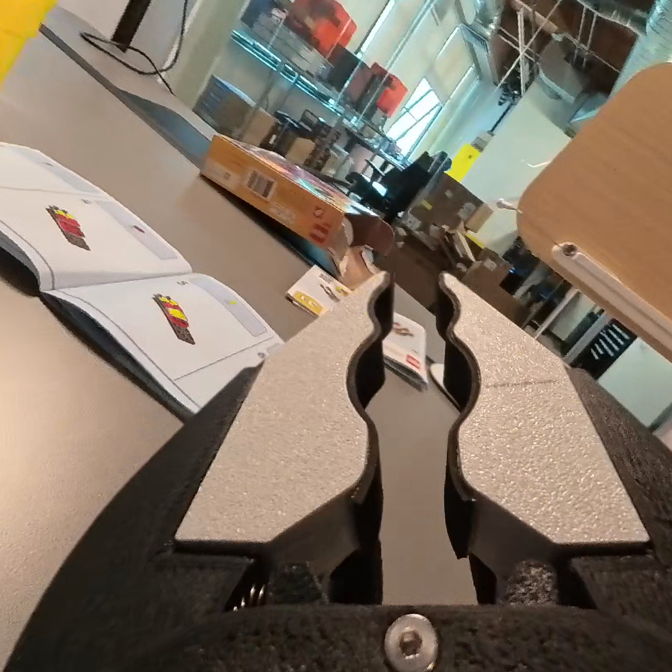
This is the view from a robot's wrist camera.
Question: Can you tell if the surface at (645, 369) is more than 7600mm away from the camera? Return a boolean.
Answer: False

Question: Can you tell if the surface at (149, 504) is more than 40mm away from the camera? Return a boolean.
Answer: True

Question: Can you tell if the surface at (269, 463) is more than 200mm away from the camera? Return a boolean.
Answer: False

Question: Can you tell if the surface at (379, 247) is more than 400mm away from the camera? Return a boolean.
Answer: True

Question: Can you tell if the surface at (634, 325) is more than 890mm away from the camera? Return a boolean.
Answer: False

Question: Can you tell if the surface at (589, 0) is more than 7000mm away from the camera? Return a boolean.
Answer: False

